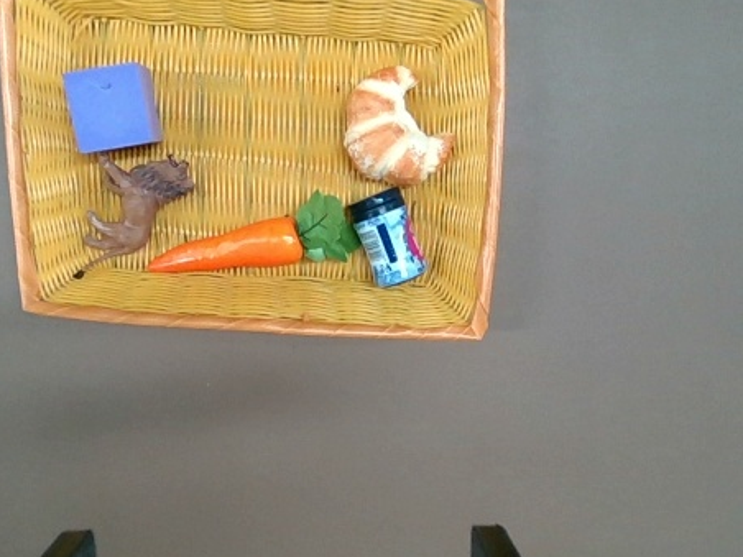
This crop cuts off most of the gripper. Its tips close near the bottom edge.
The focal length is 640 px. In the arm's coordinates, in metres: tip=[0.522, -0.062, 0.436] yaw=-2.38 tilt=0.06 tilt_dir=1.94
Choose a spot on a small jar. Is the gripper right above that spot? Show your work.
Small jar: pixel (387, 235)
Where the gripper would land: (323, 292)
Offset right in the picture ≈ 0.055 m
Offset up in the picture ≈ 0.051 m
Picture right, in the arm's axes = (cos(yaw), sin(yaw)) = (cos(-2.38), sin(-2.38)) = (-0.724, -0.690)
Picture up, in the arm's axes = (-sin(yaw), cos(yaw)) = (0.690, -0.724)
Move = offset right × picture right + offset up × picture up = 0.055 × (-0.724, -0.690) + 0.051 × (0.690, -0.724) = (-0.005, -0.075) m
Target = tip + move = (0.522, -0.062) + (-0.005, -0.075) = (0.517, -0.137) m
Distance to move = √((-0.005)² + (-0.075)²) = 0.075 m
Lined up (within 0.02 m)? 0.075 ≥ 0.02, so no
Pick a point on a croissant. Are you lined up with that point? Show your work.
Croissant: pixel (395, 127)
Where the gripper would land: (323, 292)
Offset right in the picture ≈ 0.062 m
Offset up in the picture ≈ 0.141 m
Picture right, in the arm's axes = (cos(yaw), sin(yaw)) = (cos(-2.38), sin(-2.38)) = (-0.724, -0.690)
Picture up, in the arm's axes = (-sin(yaw), cos(yaw)) = (0.690, -0.724)
Move = offset right × picture right + offset up × picture up = 0.062 × (-0.724, -0.690) + 0.141 × (0.690, -0.724) = (0.052, -0.145) m
Target = tip + move = (0.522, -0.062) + (0.052, -0.145) = (0.574, -0.207) m
Distance to move = √(0.052² + (-0.145)²) = 0.154 m
Lined up (within 0.02 m)? 0.154 ≥ 0.02, so no
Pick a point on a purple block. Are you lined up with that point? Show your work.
Purple block: pixel (112, 107)
Where the gripper would land: (323, 292)
Offset right in the picture ≈ -0.164 m
Offset up in the picture ≈ 0.157 m
Picture right, in the arm's axes = (cos(yaw), sin(yaw)) = (cos(-2.38), sin(-2.38)) = (-0.724, -0.690)
Picture up, in the arm's axes = (-sin(yaw), cos(yaw)) = (0.690, -0.724)
Move = offset right × picture right + offset up × picture up = -0.164 × (-0.724, -0.690) + 0.157 × (0.690, -0.724) = (0.227, -0.001) m
Target = tip + move = (0.522, -0.062) + (0.227, -0.001) = (0.749, -0.063) m
Distance to move = √(0.227² + (-0.001)²) = 0.227 m
Lined up (within 0.02 m)? 0.227 ≥ 0.02, so no
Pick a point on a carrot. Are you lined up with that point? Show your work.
Carrot: pixel (230, 247)
Where the gripper would land: (323, 292)
Offset right in the picture ≈ -0.080 m
Offset up in the picture ≈ 0.042 m
Picture right, in the arm's axes = (cos(yaw), sin(yaw)) = (cos(-2.38), sin(-2.38)) = (-0.724, -0.690)
Picture up, in the arm's axes = (-sin(yaw), cos(yaw)) = (0.690, -0.724)
Move = offset right × picture right + offset up × picture up = -0.080 × (-0.724, -0.690) + 0.042 × (0.690, -0.724) = (0.087, 0.025) m
Target = tip + move = (0.522, -0.062) + (0.087, 0.025) = (0.609, -0.037) m
Distance to move = √(0.087² + 0.025²) = 0.091 m
Lined up (within 0.02 m)? 0.091 ≥ 0.02, so no
